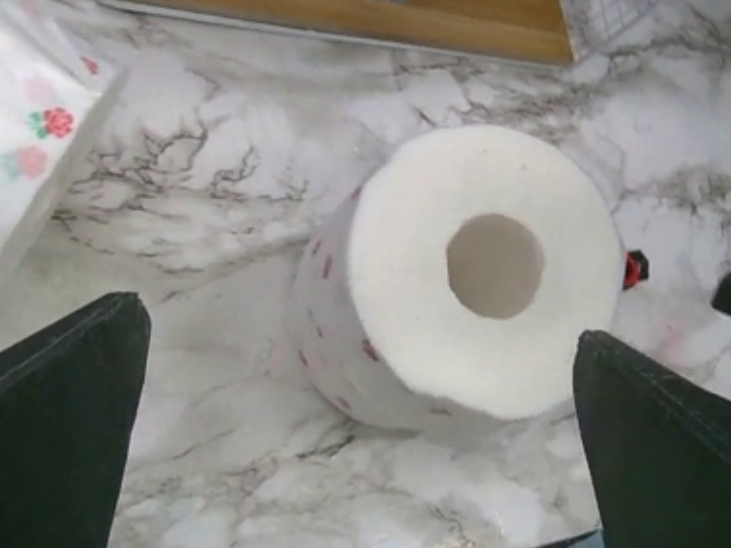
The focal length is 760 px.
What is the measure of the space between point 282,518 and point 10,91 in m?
0.209

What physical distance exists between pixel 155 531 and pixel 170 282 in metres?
0.105

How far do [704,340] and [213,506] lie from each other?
34.3 centimetres

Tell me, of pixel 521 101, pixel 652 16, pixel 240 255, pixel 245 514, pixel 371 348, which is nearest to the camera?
pixel 371 348

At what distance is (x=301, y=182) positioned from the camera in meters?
0.385

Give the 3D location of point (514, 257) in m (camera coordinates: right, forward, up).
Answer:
(0.056, 0.282, 0.006)

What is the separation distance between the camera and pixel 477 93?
45.9cm

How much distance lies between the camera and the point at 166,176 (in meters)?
0.352

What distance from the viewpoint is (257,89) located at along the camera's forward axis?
1.270ft

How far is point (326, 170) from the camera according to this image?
1.292 ft

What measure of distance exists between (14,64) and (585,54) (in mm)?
392

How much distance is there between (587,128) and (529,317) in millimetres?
267

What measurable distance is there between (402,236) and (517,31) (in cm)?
26.5

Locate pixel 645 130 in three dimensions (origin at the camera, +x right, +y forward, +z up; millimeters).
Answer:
(198, 527, 102)

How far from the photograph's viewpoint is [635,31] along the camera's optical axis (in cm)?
55.3

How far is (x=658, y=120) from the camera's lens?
0.538m

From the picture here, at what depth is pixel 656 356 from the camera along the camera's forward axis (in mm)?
474

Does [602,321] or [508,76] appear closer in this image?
[602,321]

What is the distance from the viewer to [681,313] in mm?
495

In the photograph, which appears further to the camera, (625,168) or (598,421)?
(625,168)

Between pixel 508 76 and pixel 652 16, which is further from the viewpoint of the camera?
pixel 652 16

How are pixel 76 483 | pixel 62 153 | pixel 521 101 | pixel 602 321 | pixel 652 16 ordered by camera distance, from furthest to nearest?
pixel 652 16, pixel 521 101, pixel 602 321, pixel 62 153, pixel 76 483

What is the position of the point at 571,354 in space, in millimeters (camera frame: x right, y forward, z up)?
(75, 274, -29)
